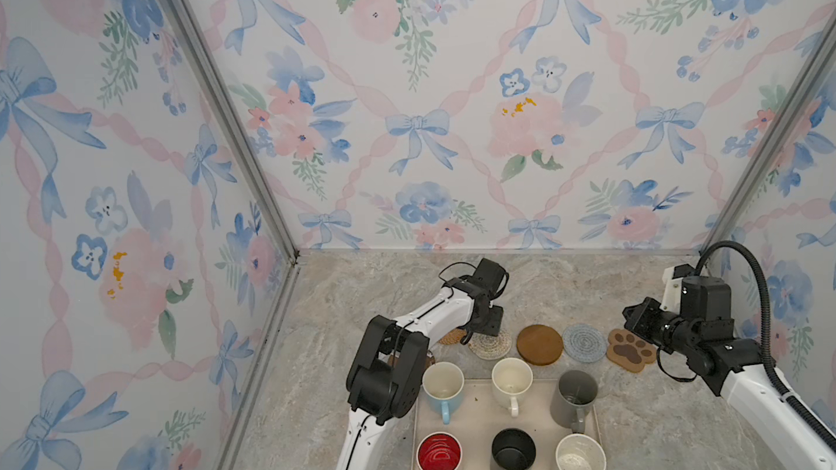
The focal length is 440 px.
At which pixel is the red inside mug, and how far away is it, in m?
(439, 453), 0.849 m
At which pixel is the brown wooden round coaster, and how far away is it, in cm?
(539, 344), 104.2 cm
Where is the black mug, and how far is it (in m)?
(512, 457), 0.860 m
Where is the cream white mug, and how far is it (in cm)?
(511, 376), 92.8 cm
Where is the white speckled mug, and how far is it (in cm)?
(579, 461), 85.2 cm
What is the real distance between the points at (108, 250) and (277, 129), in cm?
47.4
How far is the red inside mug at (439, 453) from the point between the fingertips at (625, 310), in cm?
45.4
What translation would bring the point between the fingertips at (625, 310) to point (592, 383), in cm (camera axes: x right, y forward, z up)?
-5.9, 1.5, -14.4
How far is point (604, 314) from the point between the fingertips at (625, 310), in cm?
26.5
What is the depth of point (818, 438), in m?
0.47
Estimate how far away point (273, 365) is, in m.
1.01
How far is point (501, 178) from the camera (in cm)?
108.3
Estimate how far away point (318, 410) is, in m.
0.93
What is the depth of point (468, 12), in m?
0.81
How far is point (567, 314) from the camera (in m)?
1.10
